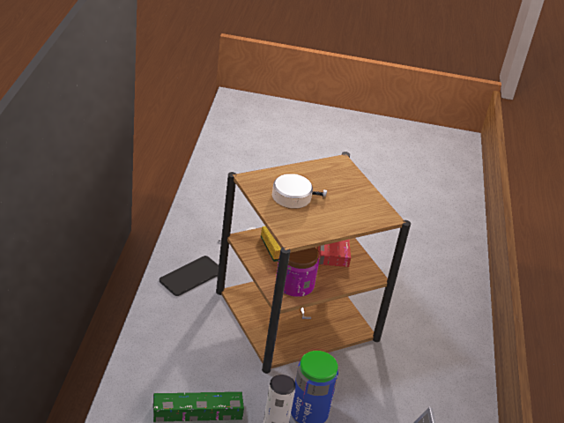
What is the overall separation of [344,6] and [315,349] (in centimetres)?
348.7

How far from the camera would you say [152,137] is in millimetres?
3967

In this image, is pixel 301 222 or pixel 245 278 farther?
pixel 245 278

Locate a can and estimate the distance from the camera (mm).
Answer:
(292, 191), 1937 mm

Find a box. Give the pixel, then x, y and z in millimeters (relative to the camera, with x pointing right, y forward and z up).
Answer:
[197,406], at (-175, 1900, -405)

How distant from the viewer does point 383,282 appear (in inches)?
81.02

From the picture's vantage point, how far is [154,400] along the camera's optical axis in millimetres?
1899

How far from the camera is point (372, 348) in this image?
7.041 ft

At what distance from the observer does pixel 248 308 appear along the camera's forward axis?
7.173 ft

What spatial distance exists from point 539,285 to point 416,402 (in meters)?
1.62

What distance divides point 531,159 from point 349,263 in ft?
7.76

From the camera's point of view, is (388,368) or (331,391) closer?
(331,391)

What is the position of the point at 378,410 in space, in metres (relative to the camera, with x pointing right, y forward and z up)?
(0.211, 2.000, -0.434)

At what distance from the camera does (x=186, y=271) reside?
7.437 feet

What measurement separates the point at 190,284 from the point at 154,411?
1.392 feet

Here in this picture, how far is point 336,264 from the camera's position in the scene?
208.0 centimetres

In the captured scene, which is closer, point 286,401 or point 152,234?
point 286,401

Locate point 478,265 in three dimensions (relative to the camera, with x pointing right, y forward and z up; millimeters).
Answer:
(522, 2436, -144)

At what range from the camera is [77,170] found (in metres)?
2.56
